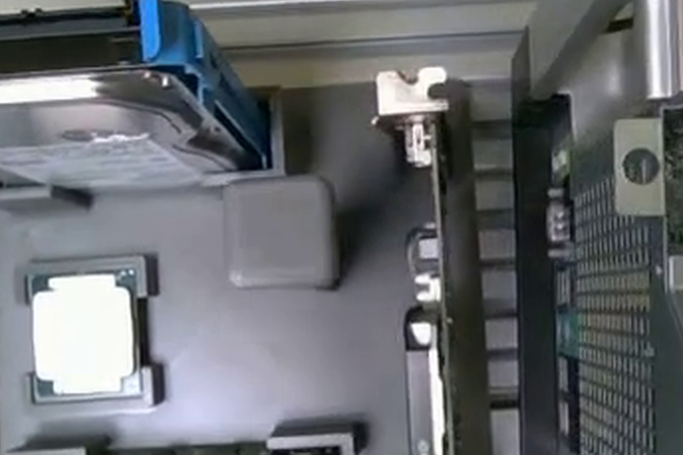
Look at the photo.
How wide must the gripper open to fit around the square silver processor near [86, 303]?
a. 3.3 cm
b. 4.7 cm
b
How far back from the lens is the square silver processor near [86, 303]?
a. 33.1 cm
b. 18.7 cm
a
